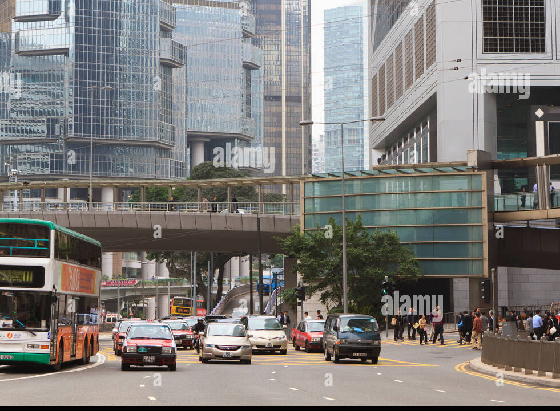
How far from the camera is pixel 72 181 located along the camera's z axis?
71.6 m

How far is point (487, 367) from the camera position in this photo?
27838 mm

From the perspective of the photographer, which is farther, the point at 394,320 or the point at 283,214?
the point at 283,214

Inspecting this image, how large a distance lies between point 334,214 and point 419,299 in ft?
32.8

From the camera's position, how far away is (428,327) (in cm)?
5706

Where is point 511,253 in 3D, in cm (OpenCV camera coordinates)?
(1603, 336, 6450)

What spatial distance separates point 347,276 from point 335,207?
11.1 m

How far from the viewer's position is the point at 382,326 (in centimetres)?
5663

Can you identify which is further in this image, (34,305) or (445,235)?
(445,235)

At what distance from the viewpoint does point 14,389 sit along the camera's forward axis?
1827cm

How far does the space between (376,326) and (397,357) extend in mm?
4669

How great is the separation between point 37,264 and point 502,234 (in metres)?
43.6

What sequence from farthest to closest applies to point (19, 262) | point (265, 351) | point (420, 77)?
1. point (420, 77)
2. point (265, 351)
3. point (19, 262)

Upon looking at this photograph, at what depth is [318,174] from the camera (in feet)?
213

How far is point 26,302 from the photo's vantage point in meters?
23.3

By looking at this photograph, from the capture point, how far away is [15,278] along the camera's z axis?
2318 centimetres

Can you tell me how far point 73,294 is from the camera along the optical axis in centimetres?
2620

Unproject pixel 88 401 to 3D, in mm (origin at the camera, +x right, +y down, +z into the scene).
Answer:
(-3273, 3342, 15627)

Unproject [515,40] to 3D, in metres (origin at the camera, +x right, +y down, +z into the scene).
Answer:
(18.41, -12.93, 72.38)

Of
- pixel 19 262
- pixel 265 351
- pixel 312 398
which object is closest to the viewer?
pixel 312 398

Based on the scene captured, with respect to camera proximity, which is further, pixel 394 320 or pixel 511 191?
pixel 511 191
